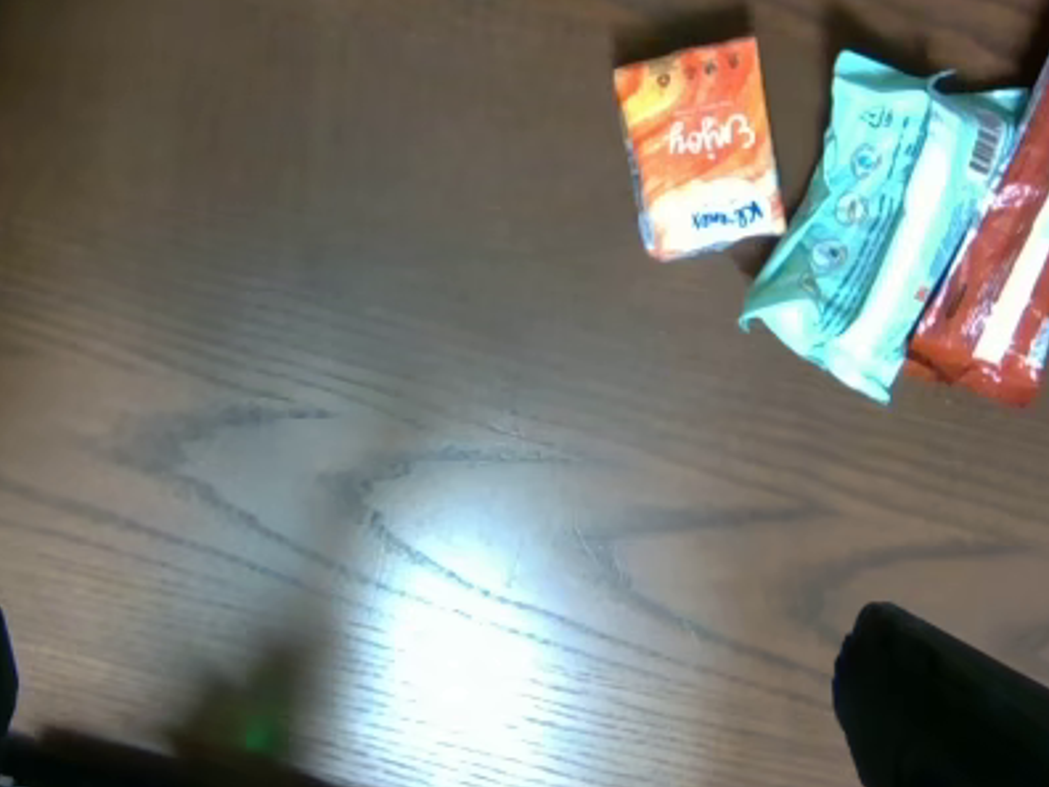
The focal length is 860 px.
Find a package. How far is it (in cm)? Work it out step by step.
Position in the image: (920, 141)
Endpoints: (825, 366), (934, 78)
Apparent size = √((934 - 825)² + (366 - 78)²) = 308 px
Actual size ≈ 11.5 cm
Depth = focal length × actual size / apparent size = 860 × 11.5 / 308 = 32.1 cm
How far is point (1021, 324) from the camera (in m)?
0.321
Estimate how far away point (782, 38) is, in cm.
33.9
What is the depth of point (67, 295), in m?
0.385
